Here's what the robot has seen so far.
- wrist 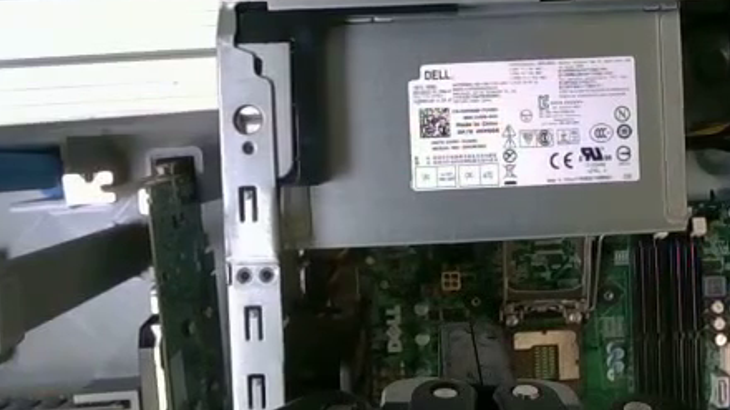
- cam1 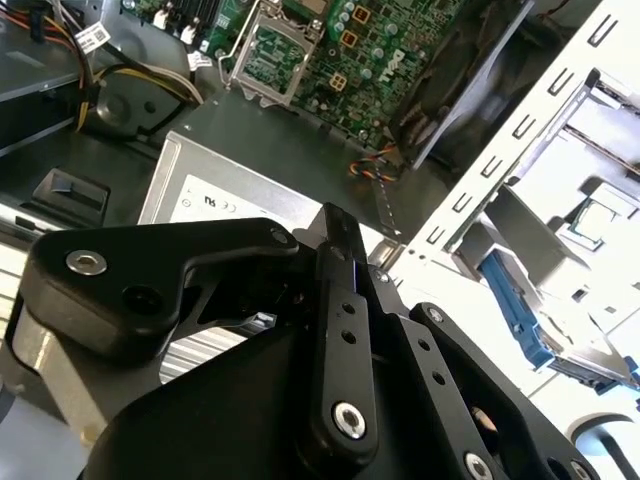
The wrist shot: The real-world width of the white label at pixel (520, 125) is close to 4.2 centimeters.
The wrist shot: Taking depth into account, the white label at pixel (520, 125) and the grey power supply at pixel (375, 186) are 5.3 centimeters apart.
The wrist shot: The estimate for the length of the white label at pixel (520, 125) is 7.8 centimeters.
